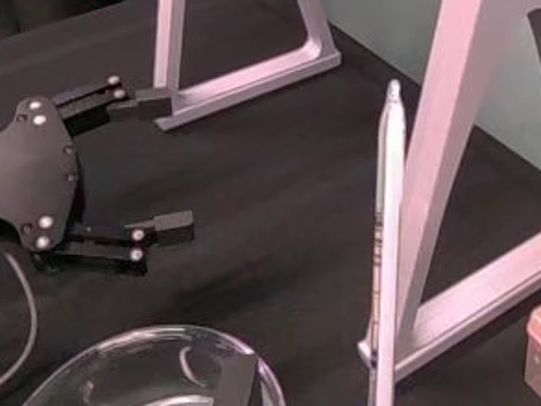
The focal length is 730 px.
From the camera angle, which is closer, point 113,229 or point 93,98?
point 113,229

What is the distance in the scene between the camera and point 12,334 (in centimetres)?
44.5

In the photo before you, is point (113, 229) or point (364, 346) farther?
point (364, 346)

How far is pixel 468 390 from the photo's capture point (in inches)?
14.99

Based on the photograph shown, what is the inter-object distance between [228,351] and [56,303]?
0.212 m

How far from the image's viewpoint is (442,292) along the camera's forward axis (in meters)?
0.431

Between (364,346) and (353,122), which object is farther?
(353,122)

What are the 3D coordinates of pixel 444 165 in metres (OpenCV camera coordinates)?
(0.074, -0.016, 0.306)

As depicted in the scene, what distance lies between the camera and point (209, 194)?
51.6 cm

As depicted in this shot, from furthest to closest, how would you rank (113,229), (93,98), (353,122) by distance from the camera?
1. (353,122)
2. (93,98)
3. (113,229)

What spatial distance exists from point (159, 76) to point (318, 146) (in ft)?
0.423

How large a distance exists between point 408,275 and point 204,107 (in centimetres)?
28.5

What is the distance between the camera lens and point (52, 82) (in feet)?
2.119

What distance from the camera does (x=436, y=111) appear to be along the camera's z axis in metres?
0.296

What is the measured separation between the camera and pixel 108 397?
290 millimetres

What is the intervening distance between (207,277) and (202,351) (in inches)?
6.90

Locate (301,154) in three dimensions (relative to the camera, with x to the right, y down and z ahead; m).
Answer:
(0.024, -0.036, 0.535)

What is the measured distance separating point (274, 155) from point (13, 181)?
0.216 meters

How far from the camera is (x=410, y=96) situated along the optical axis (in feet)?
1.874

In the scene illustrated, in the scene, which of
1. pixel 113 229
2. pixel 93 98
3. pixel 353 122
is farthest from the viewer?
pixel 353 122

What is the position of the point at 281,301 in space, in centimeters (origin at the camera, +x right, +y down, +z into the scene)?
(0.8, 5.7, 43.8)

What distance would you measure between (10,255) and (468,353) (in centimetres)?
27.3

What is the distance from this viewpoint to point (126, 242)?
35.4 centimetres
